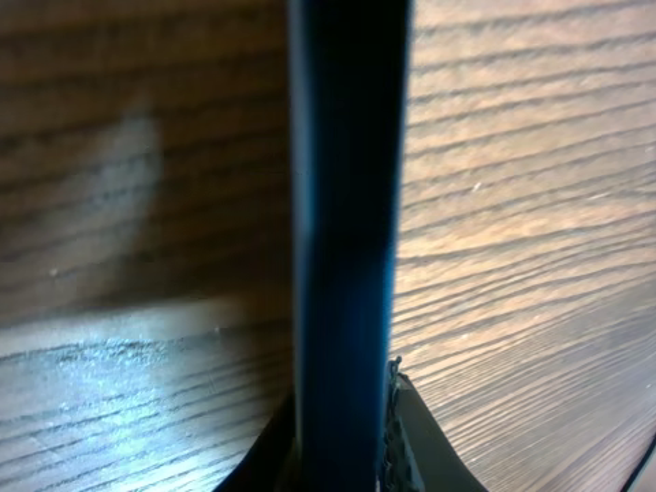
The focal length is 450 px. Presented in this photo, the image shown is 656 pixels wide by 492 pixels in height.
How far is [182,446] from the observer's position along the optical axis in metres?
0.116

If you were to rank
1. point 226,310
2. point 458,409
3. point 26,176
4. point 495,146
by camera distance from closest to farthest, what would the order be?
point 26,176, point 226,310, point 495,146, point 458,409

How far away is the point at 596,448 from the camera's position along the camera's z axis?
0.271m

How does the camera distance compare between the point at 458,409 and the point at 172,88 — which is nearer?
the point at 172,88

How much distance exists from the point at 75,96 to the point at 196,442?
3.45 inches

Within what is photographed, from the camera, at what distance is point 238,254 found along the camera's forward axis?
10.3cm

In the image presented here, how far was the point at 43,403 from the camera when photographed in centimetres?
9.5

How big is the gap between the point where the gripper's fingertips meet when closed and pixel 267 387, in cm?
3.2

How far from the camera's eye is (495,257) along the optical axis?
14.9cm

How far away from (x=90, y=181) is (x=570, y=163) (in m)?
0.145

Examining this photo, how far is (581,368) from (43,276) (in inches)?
9.03

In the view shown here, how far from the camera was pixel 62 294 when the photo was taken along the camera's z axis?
0.291 feet

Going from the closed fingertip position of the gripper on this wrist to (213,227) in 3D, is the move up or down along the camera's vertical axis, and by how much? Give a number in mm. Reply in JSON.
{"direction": "up", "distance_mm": 38}

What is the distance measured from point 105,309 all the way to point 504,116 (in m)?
0.115

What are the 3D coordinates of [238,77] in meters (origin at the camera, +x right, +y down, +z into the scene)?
(-0.018, -0.033, 0.088)

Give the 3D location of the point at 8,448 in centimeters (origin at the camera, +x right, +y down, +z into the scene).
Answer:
(-6.8, 4.3, 9.5)

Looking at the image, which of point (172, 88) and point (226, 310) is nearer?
point (172, 88)

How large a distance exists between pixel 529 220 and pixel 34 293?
142mm

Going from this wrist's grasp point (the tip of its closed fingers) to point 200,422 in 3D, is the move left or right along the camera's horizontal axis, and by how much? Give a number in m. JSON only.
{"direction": "left", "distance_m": 0.035}

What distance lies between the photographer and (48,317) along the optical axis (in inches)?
3.50

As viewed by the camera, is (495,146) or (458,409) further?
(458,409)

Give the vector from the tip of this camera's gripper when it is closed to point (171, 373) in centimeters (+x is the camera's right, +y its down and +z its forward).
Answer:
(-3.9, -0.3, 1.1)

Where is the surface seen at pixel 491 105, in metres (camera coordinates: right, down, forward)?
(0.046, -0.039, 0.123)

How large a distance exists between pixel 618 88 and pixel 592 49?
0.88 inches

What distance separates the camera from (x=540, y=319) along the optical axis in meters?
0.179

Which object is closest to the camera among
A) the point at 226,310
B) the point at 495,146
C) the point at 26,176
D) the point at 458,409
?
the point at 26,176

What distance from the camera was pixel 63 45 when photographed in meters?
0.073
